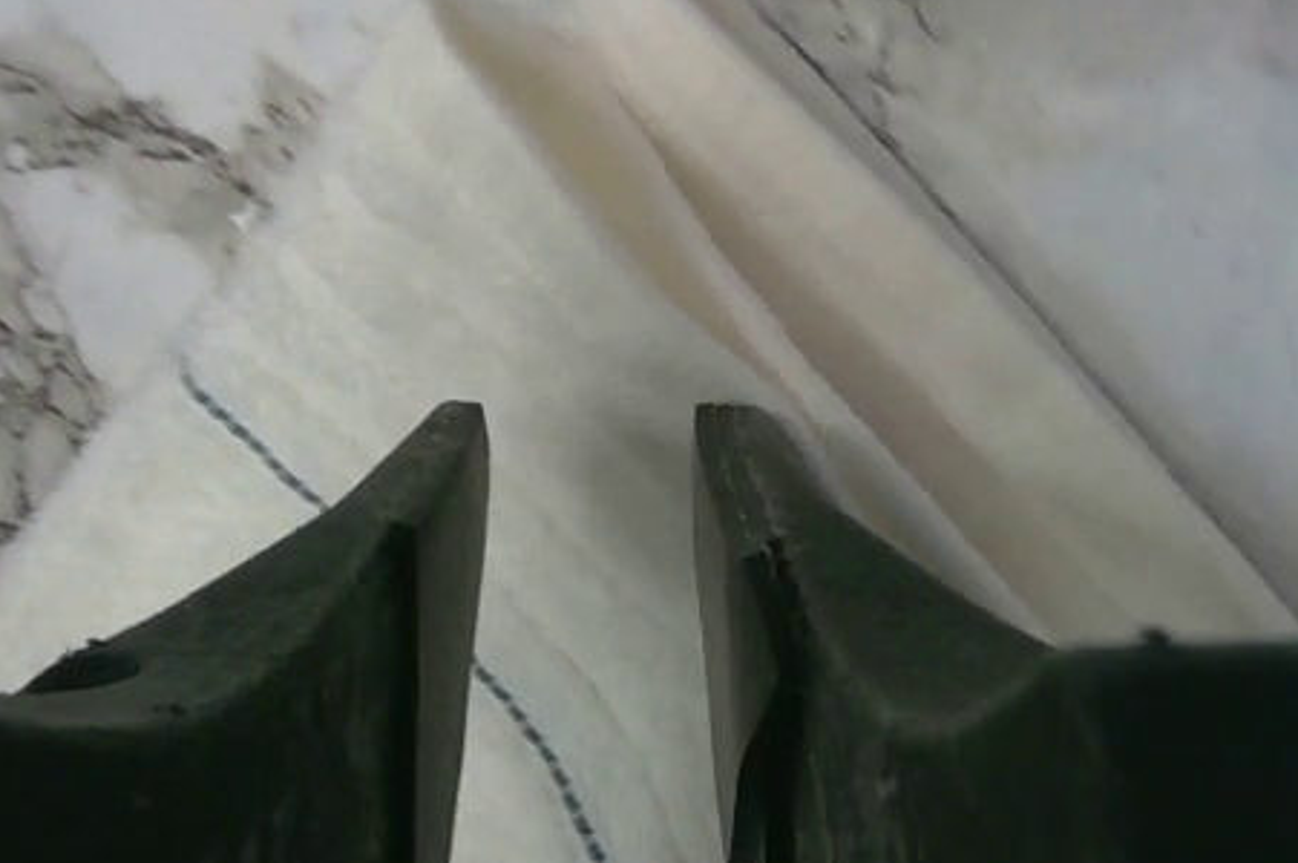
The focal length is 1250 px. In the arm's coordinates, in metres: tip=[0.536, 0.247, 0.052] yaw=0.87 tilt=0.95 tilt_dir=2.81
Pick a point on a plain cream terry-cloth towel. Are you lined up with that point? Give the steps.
Plain cream terry-cloth towel: at (585, 245)
Going straight down, the gripper lands at: (640, 411)
Offset right in the picture ≈ -0.007 m
Offset up in the picture ≈ 0.020 m
Picture right, in the arm's axes = (cos(yaw), sin(yaw)) = (cos(0.87), sin(0.87)) = (0.645, 0.764)
Picture up, in the arm's axes = (-sin(yaw), cos(yaw)) = (-0.764, 0.645)
Move = offset right × picture right + offset up × picture up = -0.007 × (0.645, 0.764) + 0.020 × (-0.764, 0.645) = (-0.020, 0.008) m
Goal = tip + move = (0.536, 0.247) + (-0.020, 0.008) = (0.516, 0.255) m
Distance to move = √((-0.020)² + 0.008²) = 0.022 m
Lined up (within 0.02 m)? 0.022 ≥ 0.02, so no
